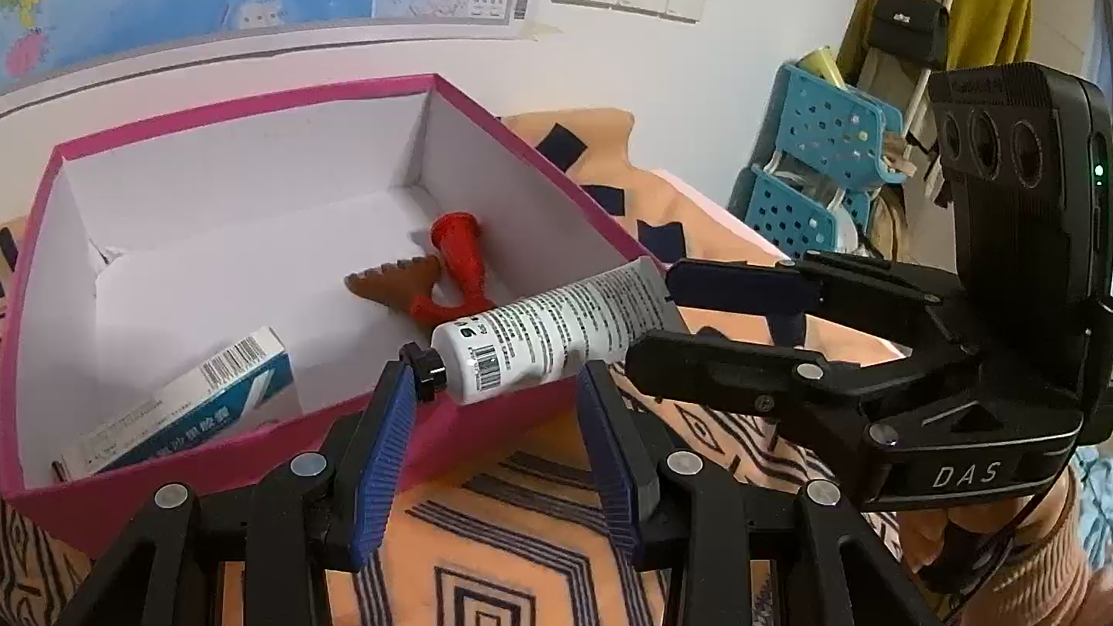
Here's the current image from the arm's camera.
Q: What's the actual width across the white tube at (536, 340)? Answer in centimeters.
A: Around 2.6cm across.
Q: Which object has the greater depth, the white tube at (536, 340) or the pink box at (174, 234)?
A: The pink box is deeper.
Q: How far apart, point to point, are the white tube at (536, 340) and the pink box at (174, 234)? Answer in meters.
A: Roughly 0.302m in a straight line.
